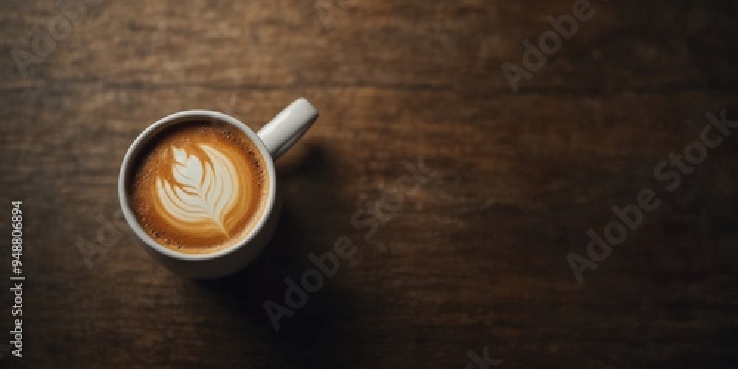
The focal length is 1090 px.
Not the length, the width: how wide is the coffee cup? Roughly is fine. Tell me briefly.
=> Just about 0.09 meters.
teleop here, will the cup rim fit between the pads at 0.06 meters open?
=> no
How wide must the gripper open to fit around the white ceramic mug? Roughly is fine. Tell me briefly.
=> 0.09 meters or so.
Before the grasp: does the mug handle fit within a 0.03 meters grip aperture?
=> yes
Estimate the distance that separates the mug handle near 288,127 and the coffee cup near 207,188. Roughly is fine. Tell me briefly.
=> About 0.06 meters apart.
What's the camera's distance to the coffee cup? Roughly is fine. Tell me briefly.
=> It's 0.59 meters away.
